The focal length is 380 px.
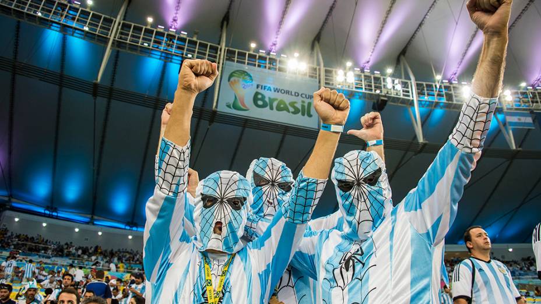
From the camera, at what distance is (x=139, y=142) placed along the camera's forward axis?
1755 centimetres

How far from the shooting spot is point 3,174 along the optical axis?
18.2 m

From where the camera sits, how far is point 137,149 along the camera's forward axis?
58.1 feet

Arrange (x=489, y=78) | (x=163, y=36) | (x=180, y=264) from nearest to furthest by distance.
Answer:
(x=489, y=78), (x=180, y=264), (x=163, y=36)

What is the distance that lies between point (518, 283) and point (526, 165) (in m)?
7.78

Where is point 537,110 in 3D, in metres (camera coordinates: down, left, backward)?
(-1.76, -11.29, -15.93)

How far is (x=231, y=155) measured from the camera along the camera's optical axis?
18078 millimetres

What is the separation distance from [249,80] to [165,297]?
12410 millimetres

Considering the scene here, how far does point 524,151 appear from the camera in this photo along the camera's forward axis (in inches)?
696

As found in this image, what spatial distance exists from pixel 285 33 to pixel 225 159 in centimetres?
653

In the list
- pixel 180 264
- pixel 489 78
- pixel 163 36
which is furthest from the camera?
pixel 163 36

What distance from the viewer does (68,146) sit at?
17.3m

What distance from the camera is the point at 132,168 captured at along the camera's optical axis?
18.2m

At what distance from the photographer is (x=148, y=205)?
1.98 metres

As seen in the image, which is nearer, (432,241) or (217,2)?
(432,241)

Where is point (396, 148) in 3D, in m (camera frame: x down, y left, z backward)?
(-0.15, -5.80, -17.33)

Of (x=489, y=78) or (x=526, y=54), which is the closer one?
(x=489, y=78)

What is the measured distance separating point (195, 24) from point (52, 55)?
237 inches

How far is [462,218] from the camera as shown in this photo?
842 inches

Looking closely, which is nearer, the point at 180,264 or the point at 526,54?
the point at 180,264

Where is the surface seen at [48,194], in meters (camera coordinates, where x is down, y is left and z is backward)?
(2.15, 11.29, -19.20)

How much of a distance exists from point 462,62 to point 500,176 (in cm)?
655

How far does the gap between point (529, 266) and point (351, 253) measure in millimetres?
24144
